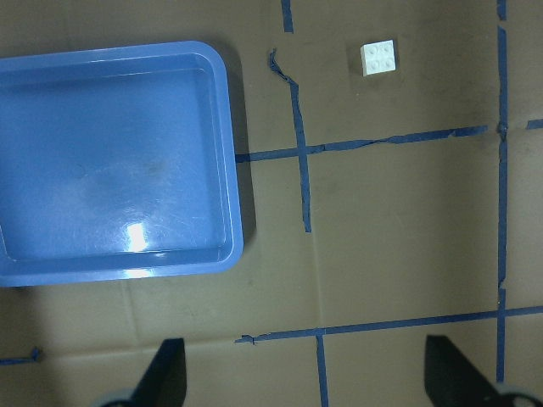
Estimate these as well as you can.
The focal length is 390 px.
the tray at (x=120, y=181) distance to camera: 19 inches
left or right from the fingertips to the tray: left
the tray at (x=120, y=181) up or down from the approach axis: up
